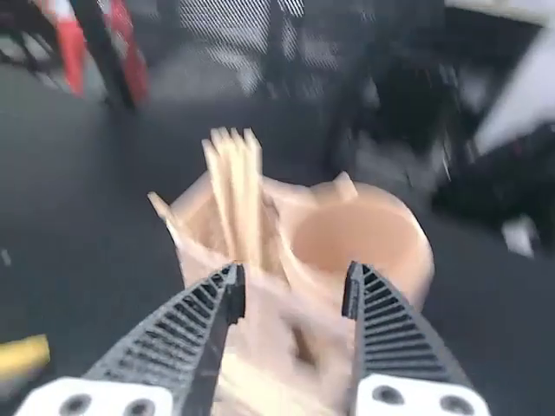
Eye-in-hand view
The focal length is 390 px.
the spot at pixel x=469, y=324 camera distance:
13.7 inches.
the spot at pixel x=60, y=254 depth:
14.8 inches.
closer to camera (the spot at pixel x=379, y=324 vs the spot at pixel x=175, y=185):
The spot at pixel x=379, y=324.
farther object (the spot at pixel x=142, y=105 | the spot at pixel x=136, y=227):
The spot at pixel x=142, y=105.
